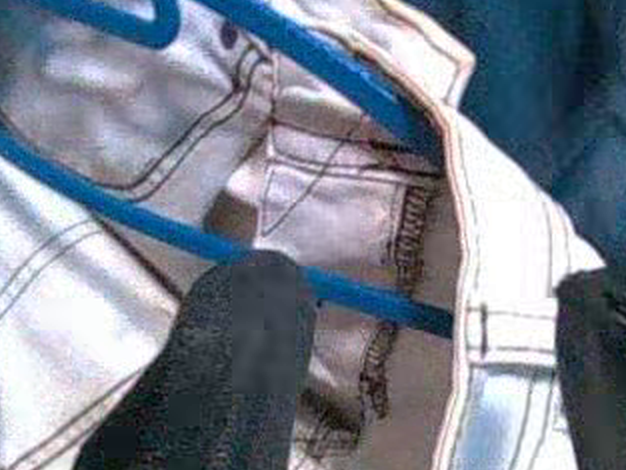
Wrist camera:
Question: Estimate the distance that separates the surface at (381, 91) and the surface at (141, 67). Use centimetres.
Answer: 8.5 centimetres

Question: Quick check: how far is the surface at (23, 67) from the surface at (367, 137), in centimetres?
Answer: 11.2 centimetres

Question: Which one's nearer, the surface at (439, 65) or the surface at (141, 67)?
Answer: The surface at (439, 65)

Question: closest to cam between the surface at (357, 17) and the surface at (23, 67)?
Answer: The surface at (357, 17)

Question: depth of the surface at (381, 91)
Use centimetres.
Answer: 16.8 centimetres

